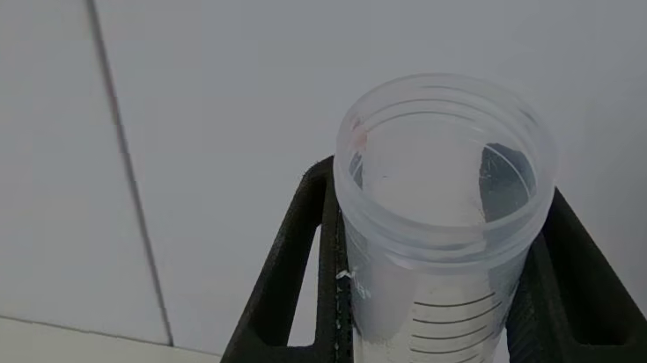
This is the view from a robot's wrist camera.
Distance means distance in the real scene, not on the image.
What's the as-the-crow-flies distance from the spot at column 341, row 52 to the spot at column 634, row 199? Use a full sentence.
The straight-line distance between the spot at column 341, row 52 and the spot at column 634, row 199 is 0.162 metres.

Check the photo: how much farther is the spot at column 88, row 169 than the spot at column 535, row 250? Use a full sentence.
From the camera, the spot at column 88, row 169 is more distant than the spot at column 535, row 250 by 0.197 metres.

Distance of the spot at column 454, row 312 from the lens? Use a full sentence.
The spot at column 454, row 312 sits 0.133 metres from the camera.

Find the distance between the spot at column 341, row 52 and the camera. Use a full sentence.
As far as I can tell, the spot at column 341, row 52 is 0.251 metres from the camera.

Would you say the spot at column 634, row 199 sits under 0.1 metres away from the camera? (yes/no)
no

